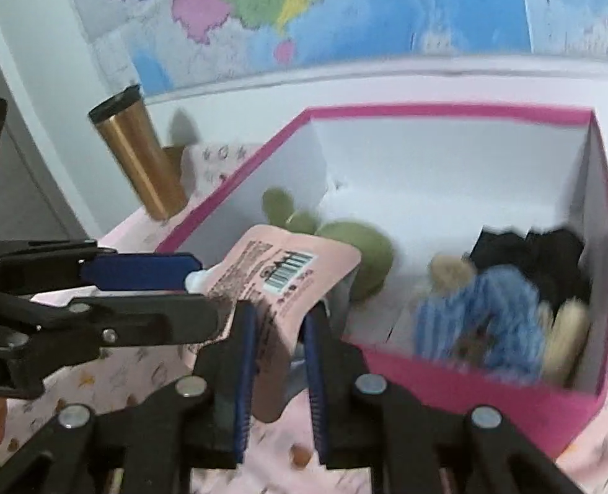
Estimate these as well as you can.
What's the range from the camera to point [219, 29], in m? About 0.430 meters.
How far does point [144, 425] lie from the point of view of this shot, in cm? About 6.6 centimeters.
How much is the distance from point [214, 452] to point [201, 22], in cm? About 51.9 centimeters.
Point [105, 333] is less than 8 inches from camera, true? Yes.
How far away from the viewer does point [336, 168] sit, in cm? About 42.9 centimeters.
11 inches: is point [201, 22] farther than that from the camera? Yes.
